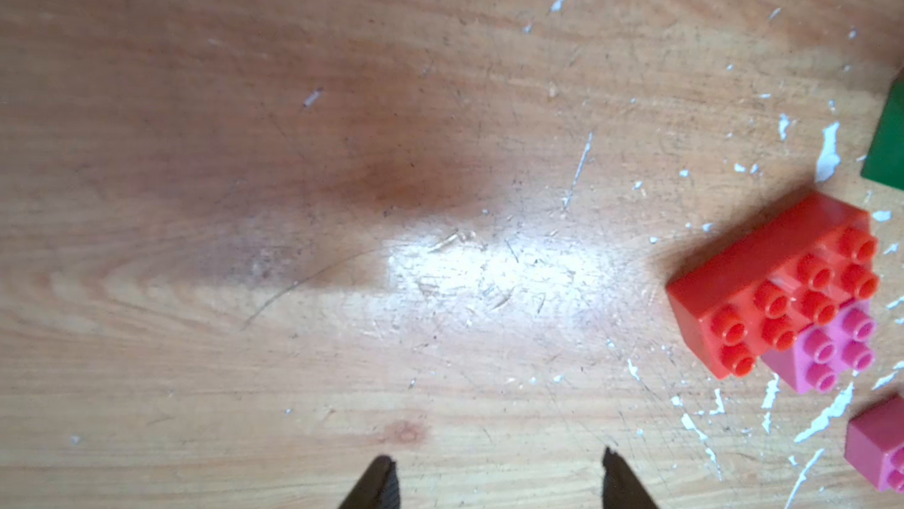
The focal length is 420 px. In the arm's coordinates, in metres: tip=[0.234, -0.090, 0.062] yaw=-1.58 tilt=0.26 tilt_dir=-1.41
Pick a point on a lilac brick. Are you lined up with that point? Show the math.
Lilac brick: pixel (832, 349)
Where the gripper would land: (455, 339)
Offset right in the picture ≈ 0.131 m
Offset up in the picture ≈ -0.012 m
Picture right, in the arm's axes = (cos(yaw), sin(yaw)) = (cos(-1.58), sin(-1.58)) = (-0.009, -1.000)
Picture up, in the arm's axes = (-sin(yaw), cos(yaw)) = (1.000, -0.009)
Move = offset right × picture right + offset up × picture up = 0.131 × (-0.009, -1.000) + (-0.012) × (1.000, -0.009) = (-0.013, -0.131) m
New position = tip + move = (0.234, -0.090) + (-0.013, -0.131) = (0.221, -0.221) m
Distance to move = √((-0.013)² + (-0.131)²) = 0.132 m
Lined up (within 0.02 m)? 0.132 ≥ 0.02, so no
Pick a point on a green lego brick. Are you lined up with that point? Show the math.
Green lego brick: pixel (899, 165)
Where the gripper would land: (455, 339)
Offset right in the picture ≈ 0.150 m
Offset up in the picture ≈ 0.047 m
Picture right, in the arm's axes = (cos(yaw), sin(yaw)) = (cos(-1.58), sin(-1.58)) = (-0.009, -1.000)
Picture up, in the arm's axes = (-sin(yaw), cos(yaw)) = (1.000, -0.009)
Move = offset right × picture right + offset up × picture up = 0.150 × (-0.009, -1.000) + 0.047 × (1.000, -0.009) = (0.046, -0.150) m
New position = tip + move = (0.234, -0.090) + (0.046, -0.150) = (0.280, -0.240) m
Distance to move = √(0.046² + (-0.150)²) = 0.157 m
Lined up (within 0.02 m)? 0.157 ≥ 0.02, so no
